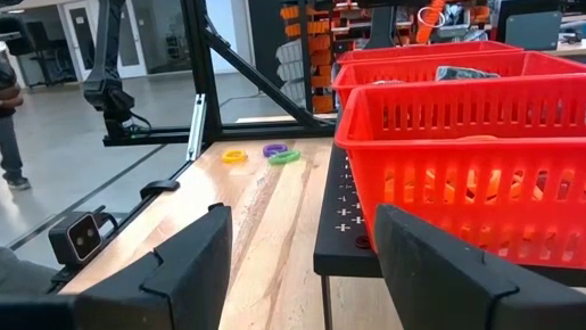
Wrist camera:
So how far away from us is point x=361, y=322 in this picture? Give it in metres. Answer in JSON.
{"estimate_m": 0.327}
Depth estimate for point x=577, y=190, please. Give it in metres. Answer in JSON.
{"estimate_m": 0.157}
Compute the norm of the vector from point x=361, y=322 to point x=389, y=107. Give it in metres. Answer in JSON.
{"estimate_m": 0.192}
Where along the depth axis is point x=485, y=25, counting from the camera? Give it in metres. Answer in JSON.
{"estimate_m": 2.167}
does point x=389, y=107 sit closer to the lens than point x=348, y=305 does
Answer in JSON.
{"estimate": true}
need distance point x=348, y=305 to point x=410, y=8
Give it in metres. Answer in JSON.
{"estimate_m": 0.311}
So which is further, point x=257, y=163 or point x=410, y=8? Answer in JSON.
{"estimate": "point x=257, y=163"}
Point x=577, y=190 to point x=485, y=25, how far? Give it in metres. Answer in JSON.
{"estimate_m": 2.375}
